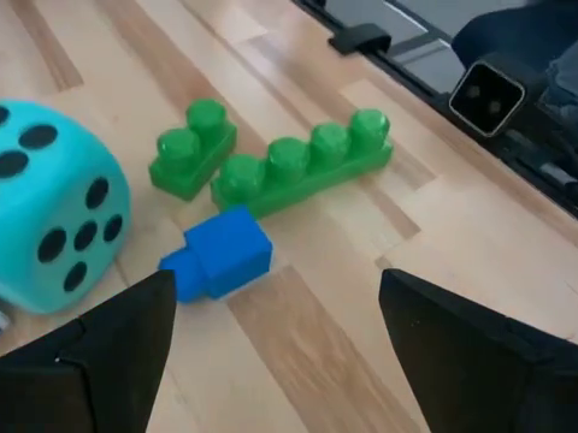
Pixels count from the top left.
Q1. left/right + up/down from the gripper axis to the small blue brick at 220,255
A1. 1.0 inches to the left; 1.2 inches down

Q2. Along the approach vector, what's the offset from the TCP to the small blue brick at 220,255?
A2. 3.4 inches

